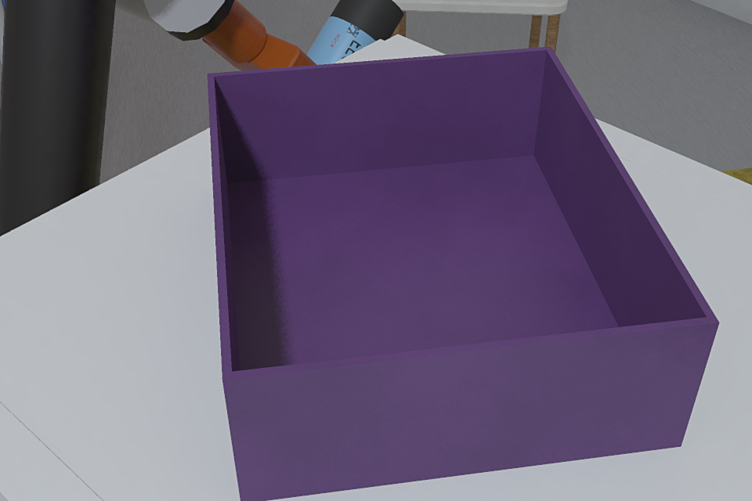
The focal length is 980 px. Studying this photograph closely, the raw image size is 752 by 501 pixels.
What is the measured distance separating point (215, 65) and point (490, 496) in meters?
2.849

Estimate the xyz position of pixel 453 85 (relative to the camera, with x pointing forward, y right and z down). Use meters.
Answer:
(0.375, 0.030, -0.063)

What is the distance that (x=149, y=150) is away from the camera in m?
2.649

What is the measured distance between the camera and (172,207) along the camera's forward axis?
38.1cm

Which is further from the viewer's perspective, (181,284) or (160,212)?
(160,212)

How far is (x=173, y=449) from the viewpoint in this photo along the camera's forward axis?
0.290 meters

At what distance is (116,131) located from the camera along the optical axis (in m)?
2.720

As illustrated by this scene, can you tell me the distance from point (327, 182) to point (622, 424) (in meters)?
0.160

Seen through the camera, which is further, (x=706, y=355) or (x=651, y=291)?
(x=651, y=291)

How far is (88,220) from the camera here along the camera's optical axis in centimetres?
37.5

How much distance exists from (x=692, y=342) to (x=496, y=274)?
0.314 feet

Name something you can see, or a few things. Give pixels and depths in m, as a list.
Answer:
- bin [435, 259]: 0.352 m

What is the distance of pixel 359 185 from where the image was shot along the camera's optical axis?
1.268 ft

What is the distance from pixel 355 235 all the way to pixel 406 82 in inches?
2.43

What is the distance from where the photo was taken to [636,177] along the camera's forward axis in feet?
1.299

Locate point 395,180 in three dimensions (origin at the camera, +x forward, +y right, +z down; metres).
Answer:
(0.389, 0.008, -0.028)

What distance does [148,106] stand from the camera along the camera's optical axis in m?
2.821

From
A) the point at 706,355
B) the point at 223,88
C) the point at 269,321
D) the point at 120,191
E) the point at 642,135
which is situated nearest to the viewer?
the point at 706,355
